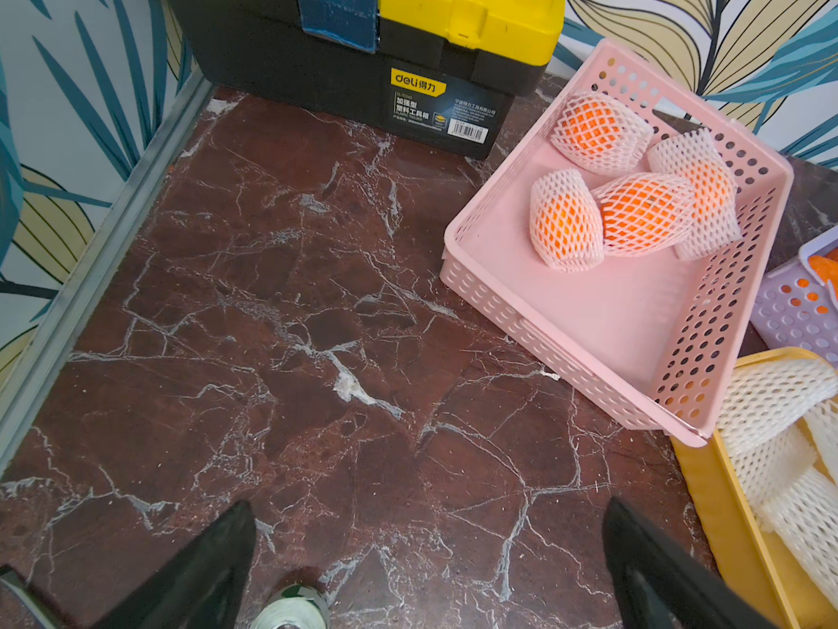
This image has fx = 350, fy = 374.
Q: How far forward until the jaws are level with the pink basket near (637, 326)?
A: 27.6 cm
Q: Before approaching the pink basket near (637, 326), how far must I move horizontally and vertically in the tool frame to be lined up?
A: right: 22.9 cm / down: 9.8 cm
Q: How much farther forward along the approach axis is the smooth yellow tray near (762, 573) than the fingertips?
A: 9.4 cm
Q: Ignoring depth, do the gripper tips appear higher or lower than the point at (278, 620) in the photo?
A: higher
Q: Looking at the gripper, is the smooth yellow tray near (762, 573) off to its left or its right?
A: right
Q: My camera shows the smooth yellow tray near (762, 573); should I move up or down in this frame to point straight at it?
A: down
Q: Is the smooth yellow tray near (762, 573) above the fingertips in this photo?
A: no
